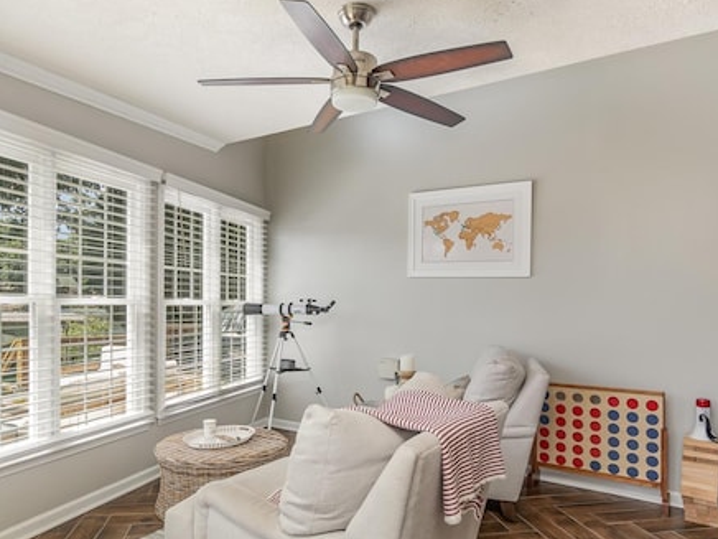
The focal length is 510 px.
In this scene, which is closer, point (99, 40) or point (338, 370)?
point (99, 40)

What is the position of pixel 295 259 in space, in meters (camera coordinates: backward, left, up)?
(-4.99, 0.62, 0.09)

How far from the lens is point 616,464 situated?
356 centimetres

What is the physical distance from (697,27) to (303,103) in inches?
85.0

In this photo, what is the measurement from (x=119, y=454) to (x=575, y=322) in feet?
10.9

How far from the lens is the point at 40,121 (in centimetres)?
296

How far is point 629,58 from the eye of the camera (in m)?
3.68

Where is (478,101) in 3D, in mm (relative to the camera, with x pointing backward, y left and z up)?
(-4165, -938, 1325)

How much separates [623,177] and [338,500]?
3.11m

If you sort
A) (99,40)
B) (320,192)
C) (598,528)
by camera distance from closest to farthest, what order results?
(99,40)
(598,528)
(320,192)

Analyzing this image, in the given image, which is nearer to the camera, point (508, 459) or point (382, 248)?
point (508, 459)

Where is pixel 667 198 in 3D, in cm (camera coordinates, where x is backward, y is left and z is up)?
(-355, -207, 47)

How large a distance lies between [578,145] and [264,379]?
3.42m

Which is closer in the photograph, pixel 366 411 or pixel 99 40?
pixel 366 411

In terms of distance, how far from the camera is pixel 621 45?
2665 millimetres

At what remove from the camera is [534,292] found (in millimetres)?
3936

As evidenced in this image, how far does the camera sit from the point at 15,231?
2.77m

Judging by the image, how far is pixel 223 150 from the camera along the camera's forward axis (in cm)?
453

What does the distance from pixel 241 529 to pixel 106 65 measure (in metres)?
2.54

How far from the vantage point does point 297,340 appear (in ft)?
16.2

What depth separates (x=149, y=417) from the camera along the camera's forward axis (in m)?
3.63

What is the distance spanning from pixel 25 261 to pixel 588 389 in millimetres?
3700

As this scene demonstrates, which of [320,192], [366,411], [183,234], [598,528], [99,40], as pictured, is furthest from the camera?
[320,192]
